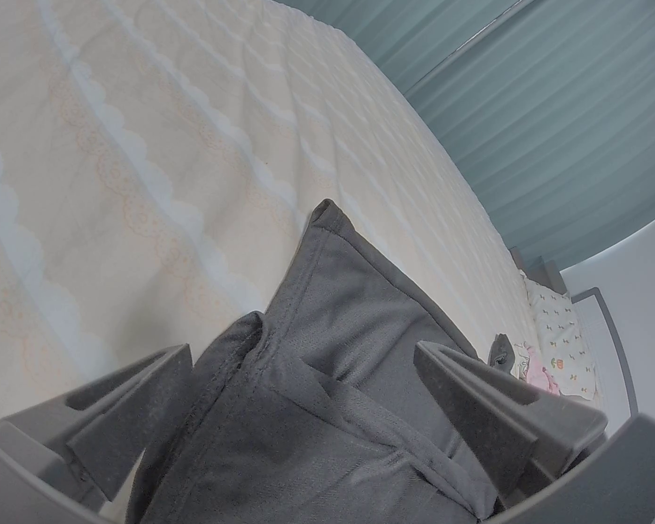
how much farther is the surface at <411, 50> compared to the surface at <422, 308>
It's 77.2 cm farther away.
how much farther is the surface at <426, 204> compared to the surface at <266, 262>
It's 27.0 cm farther away.
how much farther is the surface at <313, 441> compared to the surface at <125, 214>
It's 2.3 cm farther away.
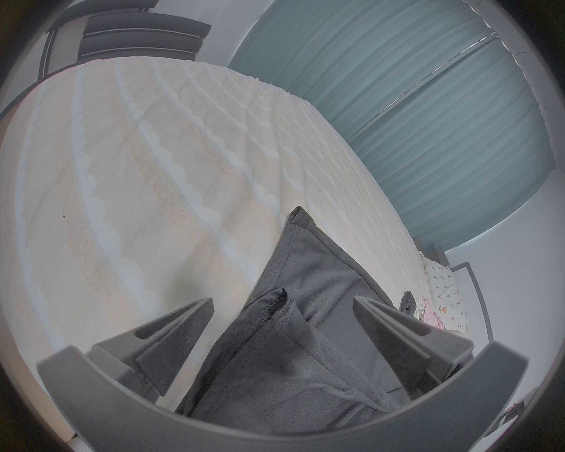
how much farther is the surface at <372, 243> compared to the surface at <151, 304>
It's 27.9 cm farther away.
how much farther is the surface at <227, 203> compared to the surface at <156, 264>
It's 5.9 cm farther away.
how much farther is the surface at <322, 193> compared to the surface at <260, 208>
It's 11.4 cm farther away.
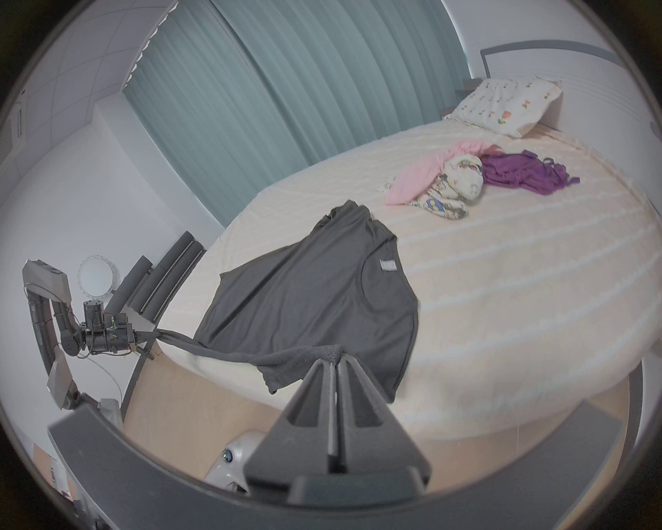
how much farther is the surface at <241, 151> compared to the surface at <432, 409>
It's 142.8 cm farther away.
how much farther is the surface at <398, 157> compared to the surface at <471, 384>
It's 52.5 cm farther away.
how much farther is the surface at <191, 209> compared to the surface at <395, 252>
It's 167.8 cm farther away.
